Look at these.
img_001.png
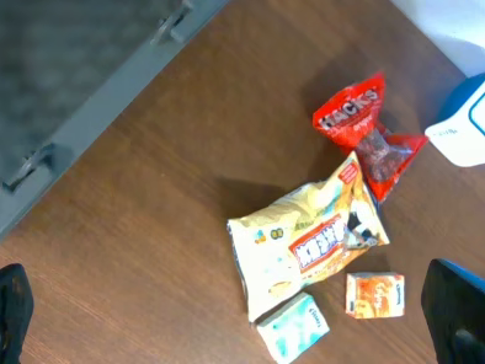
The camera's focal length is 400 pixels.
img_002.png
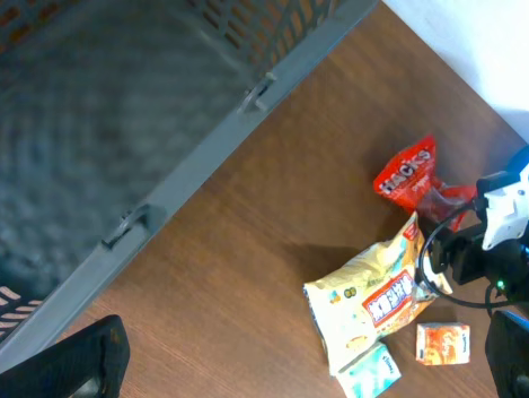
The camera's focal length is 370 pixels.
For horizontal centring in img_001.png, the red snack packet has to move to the left.
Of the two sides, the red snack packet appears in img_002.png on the right.
